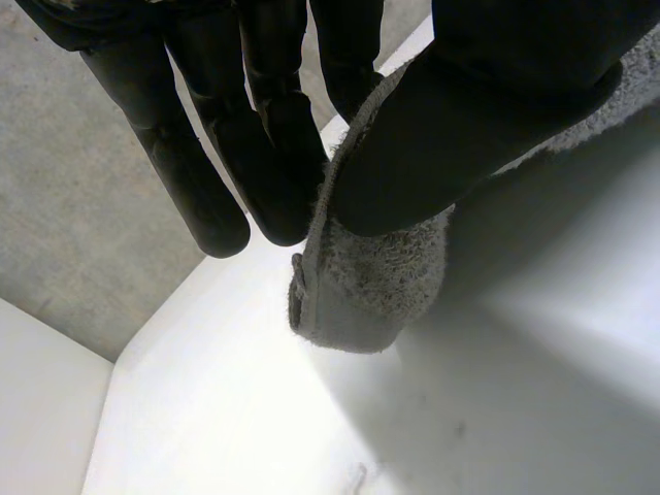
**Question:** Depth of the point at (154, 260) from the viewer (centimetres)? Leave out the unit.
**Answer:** 66.9

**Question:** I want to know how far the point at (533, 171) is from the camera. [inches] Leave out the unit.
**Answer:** 9.2

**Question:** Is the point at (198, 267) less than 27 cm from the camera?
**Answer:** No.

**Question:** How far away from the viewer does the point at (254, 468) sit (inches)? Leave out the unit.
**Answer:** 9.3

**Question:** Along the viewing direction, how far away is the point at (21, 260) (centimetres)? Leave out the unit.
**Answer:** 60.0

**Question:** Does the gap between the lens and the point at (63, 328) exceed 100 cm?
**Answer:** No.

